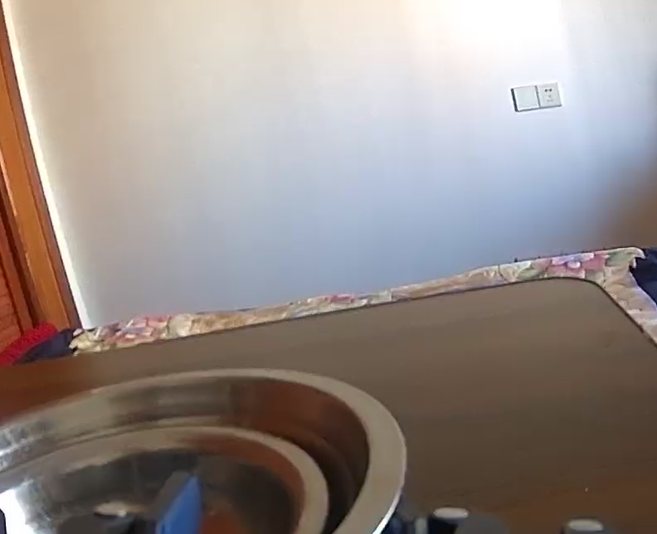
is the surface at (128,274) nearer to camera compared to the surface at (553,458)
=> Nope.
How far back from the lens is the surface at (128,240)? Answer in metres. Number only.
=> 2.35
From where this photo was taken, how far away is the surface at (644,340)? Answer in metres. Number only.
=> 0.32
Give the depth of the surface at (35,160) relative to the camera. Answer in metres. Number only.
=> 2.31
